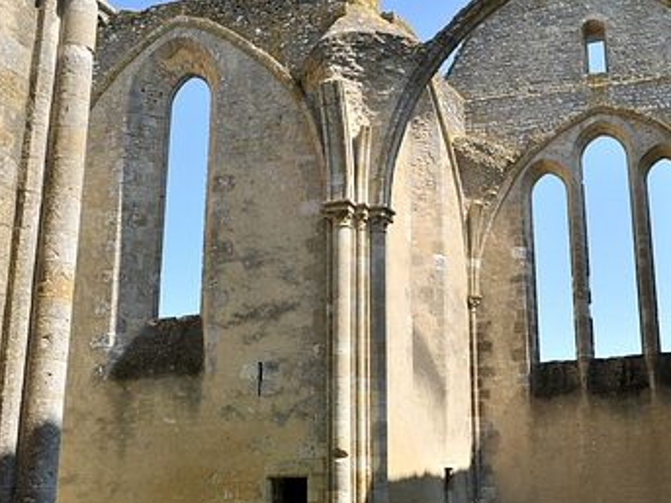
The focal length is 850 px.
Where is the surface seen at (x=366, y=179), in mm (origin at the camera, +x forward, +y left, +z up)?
(10815, -405, 906)

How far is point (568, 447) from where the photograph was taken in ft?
43.3

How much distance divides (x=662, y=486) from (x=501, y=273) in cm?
434

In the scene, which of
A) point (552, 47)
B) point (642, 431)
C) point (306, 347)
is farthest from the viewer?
point (552, 47)

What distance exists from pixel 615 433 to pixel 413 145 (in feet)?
18.0

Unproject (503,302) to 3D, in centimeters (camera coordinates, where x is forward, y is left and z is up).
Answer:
(1422, -284, -86)

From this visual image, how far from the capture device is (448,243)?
13.4 metres

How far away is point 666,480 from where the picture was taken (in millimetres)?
12449

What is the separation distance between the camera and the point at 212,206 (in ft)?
38.5

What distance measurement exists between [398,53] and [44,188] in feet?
21.9

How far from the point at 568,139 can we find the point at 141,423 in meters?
8.48

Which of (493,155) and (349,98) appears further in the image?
(493,155)

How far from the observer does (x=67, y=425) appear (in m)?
11.5

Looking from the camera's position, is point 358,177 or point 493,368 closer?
point 358,177

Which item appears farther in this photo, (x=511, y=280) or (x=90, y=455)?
(x=511, y=280)

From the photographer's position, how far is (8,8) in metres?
5.55

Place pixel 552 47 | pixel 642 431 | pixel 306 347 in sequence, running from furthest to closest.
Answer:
pixel 552 47
pixel 642 431
pixel 306 347

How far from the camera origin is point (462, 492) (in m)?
12.9

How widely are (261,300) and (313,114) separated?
98.3 inches

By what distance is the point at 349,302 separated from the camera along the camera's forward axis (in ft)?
33.6

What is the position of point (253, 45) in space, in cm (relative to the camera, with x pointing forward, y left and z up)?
(1206, 109, 280)

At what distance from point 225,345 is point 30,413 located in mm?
5980

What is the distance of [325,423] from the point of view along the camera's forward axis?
10.1 metres
